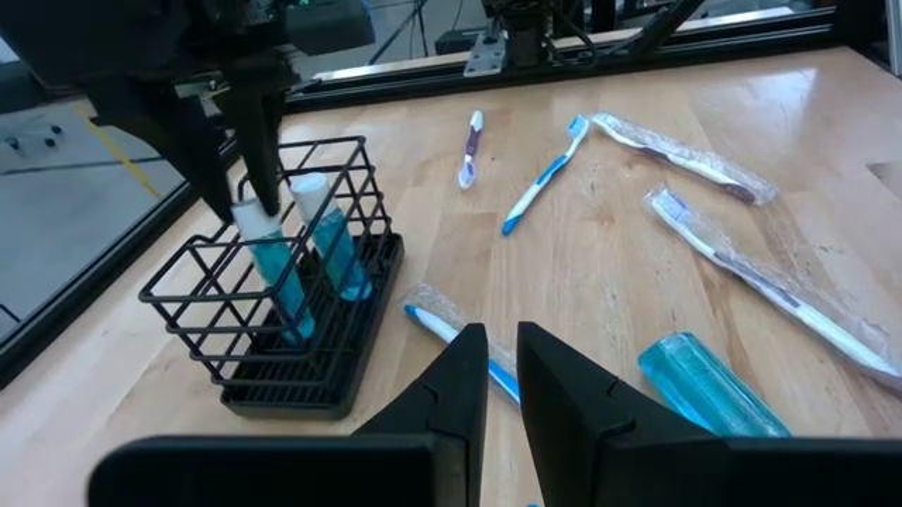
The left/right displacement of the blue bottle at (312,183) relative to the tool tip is 92 millimetres to the left.
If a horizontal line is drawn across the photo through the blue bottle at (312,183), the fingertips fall below it.
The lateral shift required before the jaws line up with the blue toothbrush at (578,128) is 113 millimetres to the right.
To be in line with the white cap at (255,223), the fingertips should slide 123 millimetres to the left.
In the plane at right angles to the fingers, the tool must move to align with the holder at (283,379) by 112 millimetres to the left and 104 millimetres down.
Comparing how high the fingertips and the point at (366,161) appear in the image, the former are lower.
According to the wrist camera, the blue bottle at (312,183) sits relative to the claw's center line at 6 millimetres up.
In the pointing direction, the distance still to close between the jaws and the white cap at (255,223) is 152 millimetres.
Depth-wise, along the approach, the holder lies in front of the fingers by 131 millimetres.
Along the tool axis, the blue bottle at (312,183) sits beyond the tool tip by 163 millimetres.
